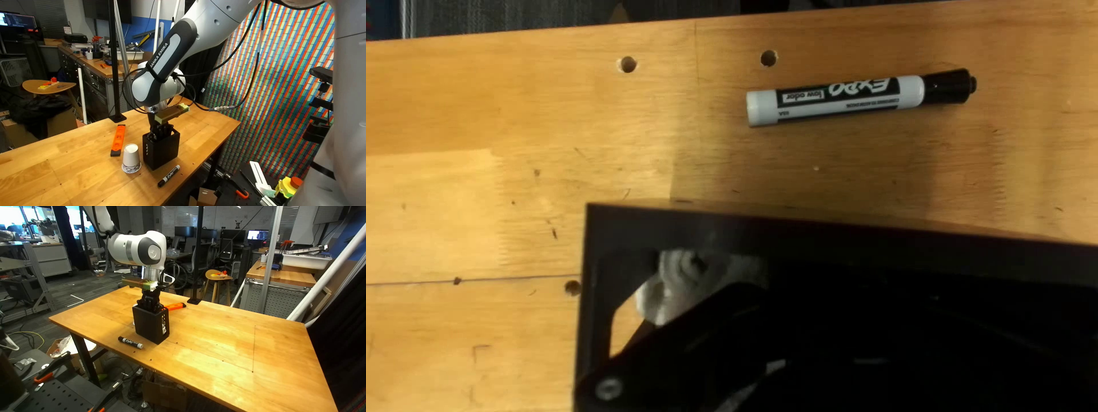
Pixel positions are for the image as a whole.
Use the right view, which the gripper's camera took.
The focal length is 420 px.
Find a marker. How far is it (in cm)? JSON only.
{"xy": [835, 99], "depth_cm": 21.5}
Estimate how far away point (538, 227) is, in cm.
24.3
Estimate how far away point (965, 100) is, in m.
0.22
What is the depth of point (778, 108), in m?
0.22
